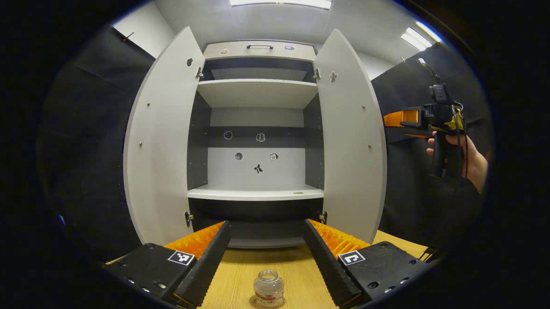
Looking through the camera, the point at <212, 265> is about 73 mm away.
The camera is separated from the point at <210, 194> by 421 mm.
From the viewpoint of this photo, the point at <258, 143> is 689 mm away.
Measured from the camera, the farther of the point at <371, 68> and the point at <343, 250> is the point at <371, 68>.
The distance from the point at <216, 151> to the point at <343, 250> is 676 mm.
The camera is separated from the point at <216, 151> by 667 mm.
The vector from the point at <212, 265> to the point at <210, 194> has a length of 383 mm.
